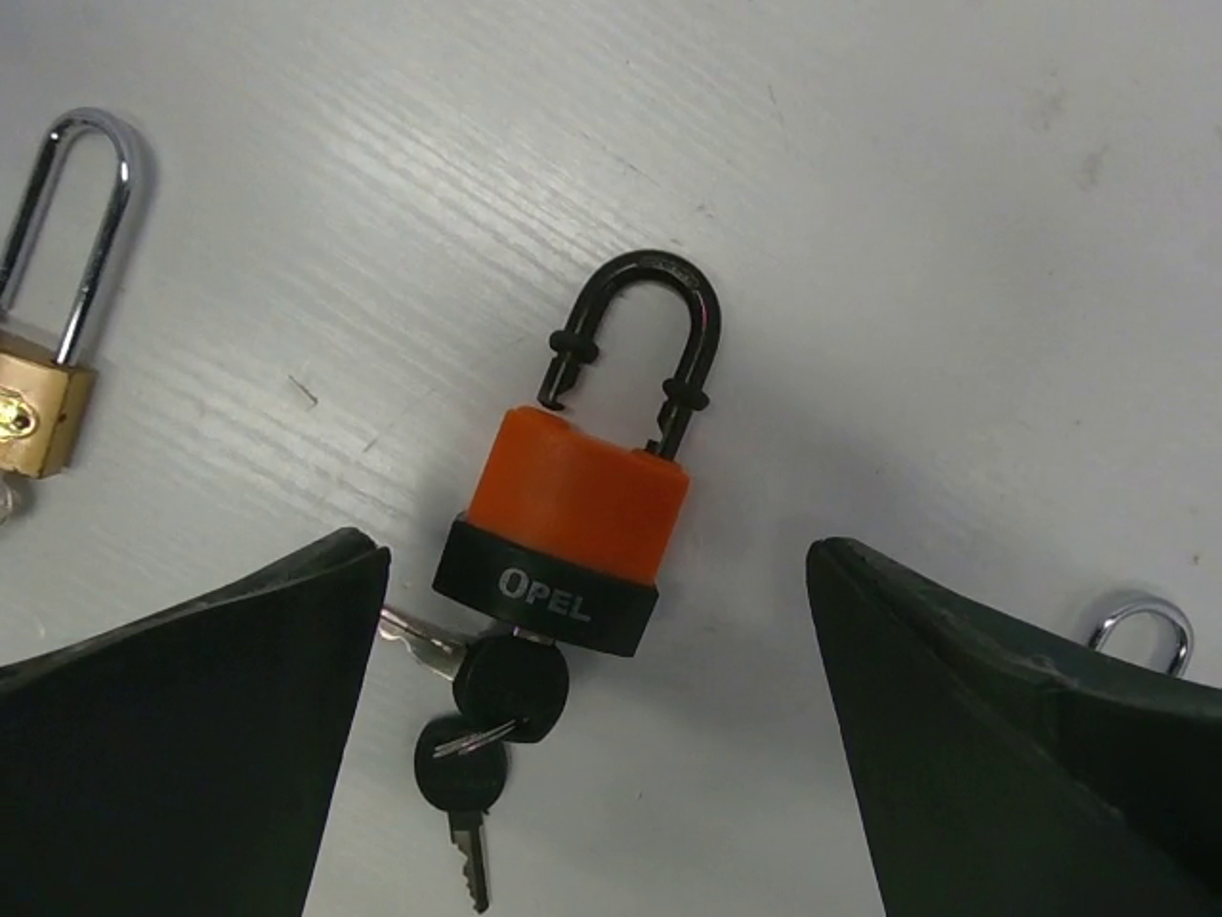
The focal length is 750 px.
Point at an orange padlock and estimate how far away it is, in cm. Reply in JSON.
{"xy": [554, 553], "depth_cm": 15.4}
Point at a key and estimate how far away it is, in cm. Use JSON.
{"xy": [461, 784], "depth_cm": 18.0}
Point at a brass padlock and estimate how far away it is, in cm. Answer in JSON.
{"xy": [44, 386], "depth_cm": 16.0}
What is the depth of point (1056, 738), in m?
0.068
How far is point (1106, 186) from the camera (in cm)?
16.3
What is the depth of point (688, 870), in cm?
18.9
